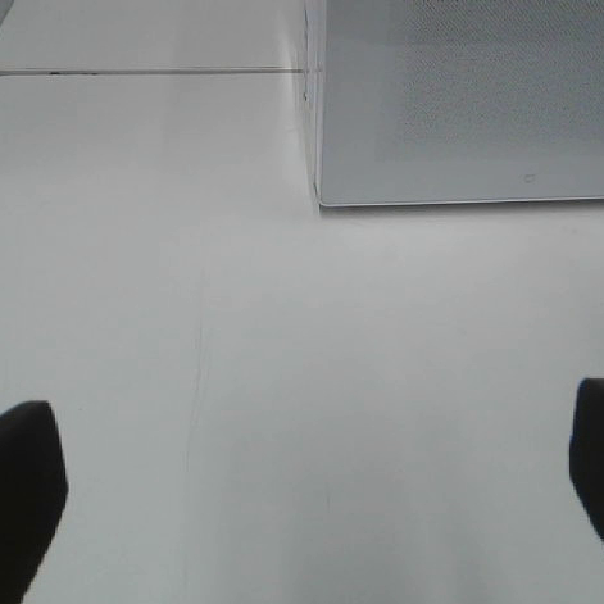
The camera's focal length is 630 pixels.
How far are the fingers' ends from the microwave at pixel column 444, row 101?
roughly 39 cm
